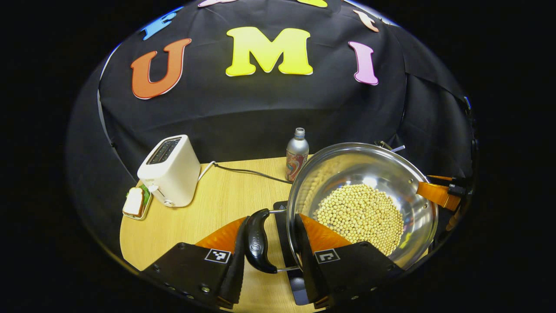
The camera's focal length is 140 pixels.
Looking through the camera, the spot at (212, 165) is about 483mm away.
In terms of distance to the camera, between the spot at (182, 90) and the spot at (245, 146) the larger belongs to the spot at (245, 146).
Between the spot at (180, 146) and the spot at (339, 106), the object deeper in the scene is the spot at (339, 106).
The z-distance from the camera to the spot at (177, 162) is 298mm.
